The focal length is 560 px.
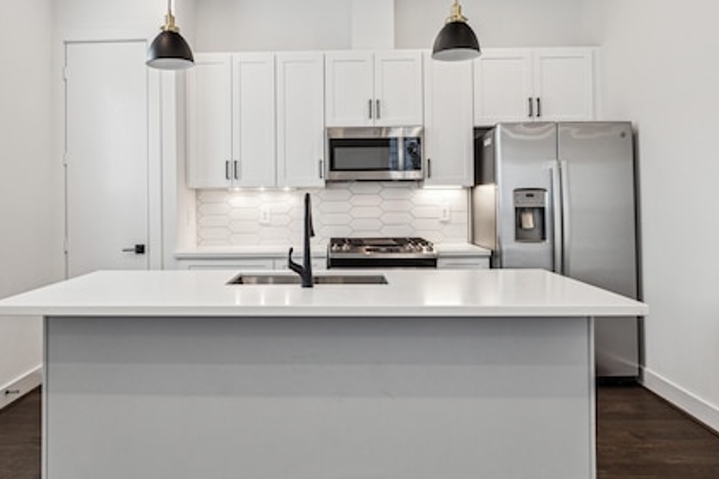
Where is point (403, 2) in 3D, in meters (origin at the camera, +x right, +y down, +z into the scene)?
(0.35, -1.91, 4.38)

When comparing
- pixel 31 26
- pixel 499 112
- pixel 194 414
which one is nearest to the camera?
pixel 194 414

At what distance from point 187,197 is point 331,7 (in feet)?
6.28

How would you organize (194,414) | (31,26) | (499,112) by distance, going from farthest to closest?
1. (499,112)
2. (31,26)
3. (194,414)

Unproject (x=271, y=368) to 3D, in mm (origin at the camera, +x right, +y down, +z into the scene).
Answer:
(-355, 506, 2243)

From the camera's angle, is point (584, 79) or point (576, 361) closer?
point (576, 361)

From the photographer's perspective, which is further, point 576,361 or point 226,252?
point 226,252

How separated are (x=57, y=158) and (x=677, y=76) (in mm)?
3976

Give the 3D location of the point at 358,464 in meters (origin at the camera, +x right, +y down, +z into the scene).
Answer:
(-0.01, 0.88, 2.29)

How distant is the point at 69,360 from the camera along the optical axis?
2.19 metres

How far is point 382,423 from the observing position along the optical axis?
2.27 metres

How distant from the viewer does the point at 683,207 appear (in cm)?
334

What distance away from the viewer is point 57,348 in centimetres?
219

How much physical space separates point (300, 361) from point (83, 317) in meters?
0.89

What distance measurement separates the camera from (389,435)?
2.28m

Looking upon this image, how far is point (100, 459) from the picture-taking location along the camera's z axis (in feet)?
7.35

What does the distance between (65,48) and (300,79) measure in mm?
1660

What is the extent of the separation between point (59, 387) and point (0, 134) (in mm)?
1798

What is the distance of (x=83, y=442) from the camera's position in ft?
7.31

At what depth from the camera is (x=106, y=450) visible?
224 centimetres

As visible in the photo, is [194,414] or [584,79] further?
[584,79]

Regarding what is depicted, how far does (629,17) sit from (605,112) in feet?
2.19

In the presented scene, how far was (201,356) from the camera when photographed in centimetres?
222
